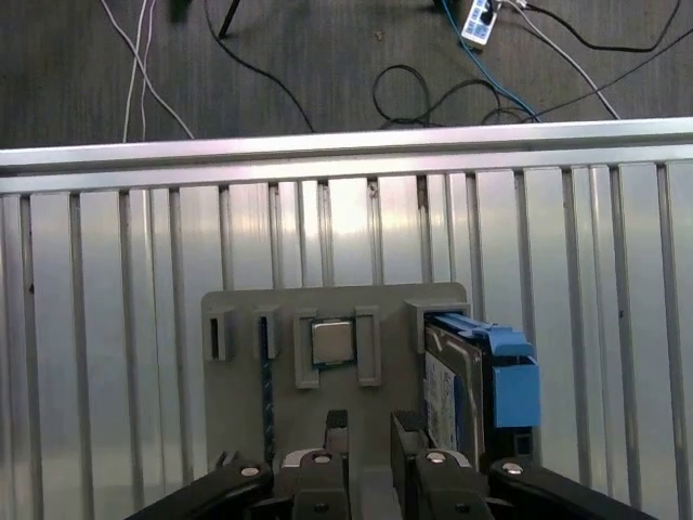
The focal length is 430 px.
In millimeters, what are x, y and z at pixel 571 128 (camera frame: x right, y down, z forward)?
(186, -112, 348)

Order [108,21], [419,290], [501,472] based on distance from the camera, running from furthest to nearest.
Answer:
[108,21] > [419,290] > [501,472]

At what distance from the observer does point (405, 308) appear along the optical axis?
0.335 metres

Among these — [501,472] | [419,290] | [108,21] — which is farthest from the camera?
[108,21]

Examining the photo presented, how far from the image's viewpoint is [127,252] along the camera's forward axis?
1.138 ft

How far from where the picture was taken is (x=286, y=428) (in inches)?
13.07

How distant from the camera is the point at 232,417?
332 millimetres

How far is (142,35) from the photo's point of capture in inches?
46.78

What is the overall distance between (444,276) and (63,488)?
1.138 ft

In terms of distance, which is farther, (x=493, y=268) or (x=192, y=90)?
(x=192, y=90)

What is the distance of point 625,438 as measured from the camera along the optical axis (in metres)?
0.346

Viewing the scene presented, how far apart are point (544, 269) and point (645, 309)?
9.1 centimetres

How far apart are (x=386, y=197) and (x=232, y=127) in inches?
38.15

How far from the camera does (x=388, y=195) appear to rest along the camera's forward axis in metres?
0.347

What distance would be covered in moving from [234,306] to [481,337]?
20.1 centimetres

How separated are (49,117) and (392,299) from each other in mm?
1283

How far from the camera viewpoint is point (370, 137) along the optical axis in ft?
1.135

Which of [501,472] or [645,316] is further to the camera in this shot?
[645,316]

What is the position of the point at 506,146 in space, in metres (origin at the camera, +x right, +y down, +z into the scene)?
(0.134, -0.097, 0.352)

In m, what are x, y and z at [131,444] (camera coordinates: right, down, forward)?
(-0.169, 0.143, 0.339)

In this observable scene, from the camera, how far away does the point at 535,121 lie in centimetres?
121.1

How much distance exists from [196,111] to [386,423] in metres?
1.111
